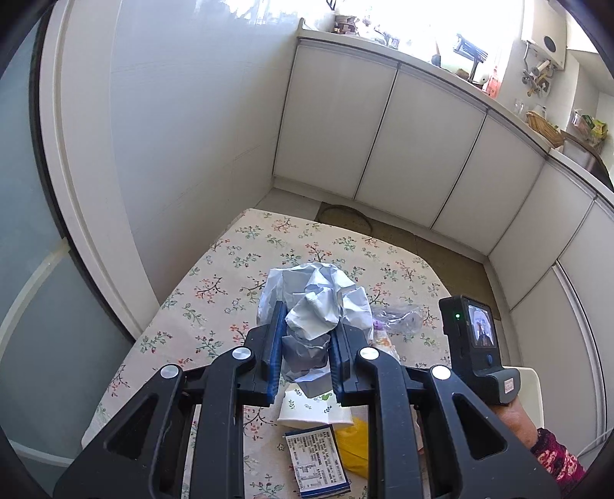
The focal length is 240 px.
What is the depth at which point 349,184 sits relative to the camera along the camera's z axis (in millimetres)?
1009

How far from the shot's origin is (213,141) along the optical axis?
20.31 inches

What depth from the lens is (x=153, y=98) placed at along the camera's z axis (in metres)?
0.274

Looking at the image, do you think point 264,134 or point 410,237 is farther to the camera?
point 410,237

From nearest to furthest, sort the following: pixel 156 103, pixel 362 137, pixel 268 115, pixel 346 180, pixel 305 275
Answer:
pixel 305 275 < pixel 156 103 < pixel 268 115 < pixel 362 137 < pixel 346 180

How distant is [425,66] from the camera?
1.924 feet

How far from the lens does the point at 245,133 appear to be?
26.12 inches

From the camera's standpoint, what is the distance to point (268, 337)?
89 mm

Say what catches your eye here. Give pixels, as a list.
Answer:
- bright window (402, 20)

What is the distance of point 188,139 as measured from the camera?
0.423m

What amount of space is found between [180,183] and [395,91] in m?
0.797

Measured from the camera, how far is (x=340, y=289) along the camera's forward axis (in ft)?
0.366

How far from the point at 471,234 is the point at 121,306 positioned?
129.9 centimetres

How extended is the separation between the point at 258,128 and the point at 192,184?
1.197ft

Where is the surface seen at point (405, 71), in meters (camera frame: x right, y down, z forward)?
(0.365, -0.664, 0.635)

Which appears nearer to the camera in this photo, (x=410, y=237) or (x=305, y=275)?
(x=305, y=275)

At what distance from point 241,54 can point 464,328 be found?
695 mm

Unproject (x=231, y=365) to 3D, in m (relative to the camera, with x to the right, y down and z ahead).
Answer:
(-0.025, 0.039, 0.071)
